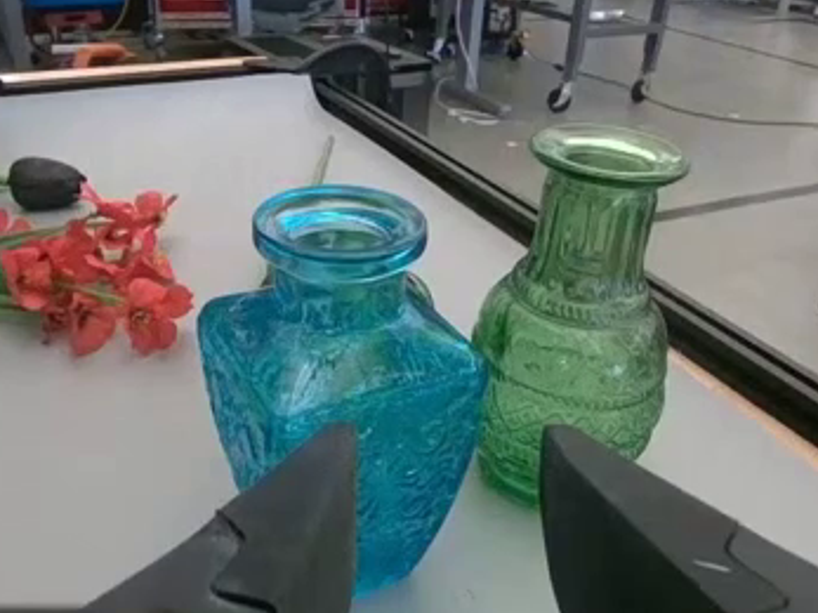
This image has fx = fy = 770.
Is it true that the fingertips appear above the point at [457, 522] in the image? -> Yes.
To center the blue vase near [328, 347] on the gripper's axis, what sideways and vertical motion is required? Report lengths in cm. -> Go 2.5 centimeters to the left and 2.1 centimeters down.
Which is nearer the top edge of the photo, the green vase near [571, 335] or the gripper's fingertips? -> The green vase near [571, 335] is nearer the top of the photo than the gripper's fingertips.
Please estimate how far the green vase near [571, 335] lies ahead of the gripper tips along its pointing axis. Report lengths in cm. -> Still 14.0 centimeters.
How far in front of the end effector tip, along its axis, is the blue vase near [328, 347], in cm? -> Looks like 8.7 centimeters.
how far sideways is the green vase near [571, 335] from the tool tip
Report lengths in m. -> 0.052 meters to the right, more or less.
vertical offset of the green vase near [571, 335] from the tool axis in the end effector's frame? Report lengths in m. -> The gripper should go 0.039 meters down.
